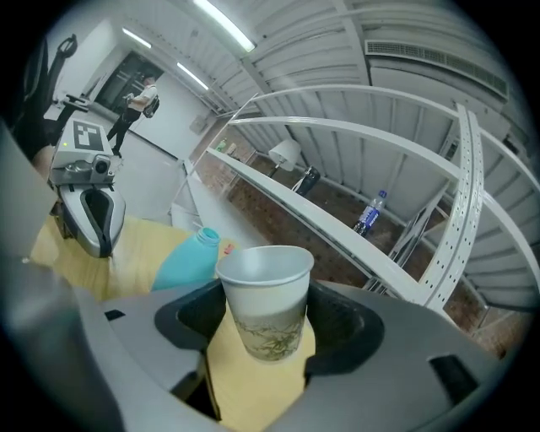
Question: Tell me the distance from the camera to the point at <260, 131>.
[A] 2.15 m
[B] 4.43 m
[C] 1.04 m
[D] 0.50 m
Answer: C

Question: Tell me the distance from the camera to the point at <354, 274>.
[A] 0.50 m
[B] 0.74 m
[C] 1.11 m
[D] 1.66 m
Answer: B

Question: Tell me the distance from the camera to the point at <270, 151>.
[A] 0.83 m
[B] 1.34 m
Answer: A

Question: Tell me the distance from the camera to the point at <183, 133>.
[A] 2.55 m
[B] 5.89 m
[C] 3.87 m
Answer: C

